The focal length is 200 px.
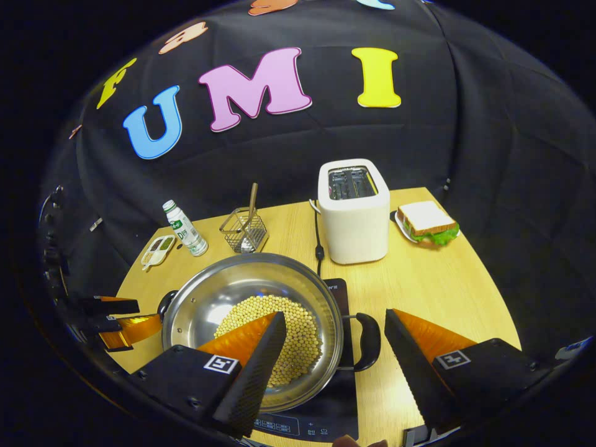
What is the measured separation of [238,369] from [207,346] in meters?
0.03

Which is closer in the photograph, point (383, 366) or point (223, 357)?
point (223, 357)

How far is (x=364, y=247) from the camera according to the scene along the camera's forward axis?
355mm

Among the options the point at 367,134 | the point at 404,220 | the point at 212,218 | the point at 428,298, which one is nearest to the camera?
the point at 428,298

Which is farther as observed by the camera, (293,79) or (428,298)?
(293,79)

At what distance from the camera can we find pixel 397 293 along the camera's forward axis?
0.30m

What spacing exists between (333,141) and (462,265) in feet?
2.00

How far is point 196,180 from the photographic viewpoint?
762 millimetres

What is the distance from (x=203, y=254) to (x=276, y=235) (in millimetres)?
255

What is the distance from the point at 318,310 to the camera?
9.80 inches

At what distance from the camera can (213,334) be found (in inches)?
10.75

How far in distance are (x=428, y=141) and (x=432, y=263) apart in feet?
1.99

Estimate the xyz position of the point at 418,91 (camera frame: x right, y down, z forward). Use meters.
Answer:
(0.412, -0.571, 0.486)

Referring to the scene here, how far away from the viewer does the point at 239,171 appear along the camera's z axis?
2.469 ft

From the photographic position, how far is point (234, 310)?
1.008ft

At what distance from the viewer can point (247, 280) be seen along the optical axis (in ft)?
1.08

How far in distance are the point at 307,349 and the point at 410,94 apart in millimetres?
878

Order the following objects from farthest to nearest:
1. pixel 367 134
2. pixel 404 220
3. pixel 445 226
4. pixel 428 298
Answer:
pixel 367 134 > pixel 404 220 > pixel 445 226 > pixel 428 298

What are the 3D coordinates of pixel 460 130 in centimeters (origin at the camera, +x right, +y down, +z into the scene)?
(64.2, -45.5, 53.7)

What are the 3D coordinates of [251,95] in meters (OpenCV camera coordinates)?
(-0.188, -0.504, 0.560)

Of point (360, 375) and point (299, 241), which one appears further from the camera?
point (299, 241)

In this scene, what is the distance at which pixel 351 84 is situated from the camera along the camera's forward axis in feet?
1.69

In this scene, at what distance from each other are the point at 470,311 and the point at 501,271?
0.61 m
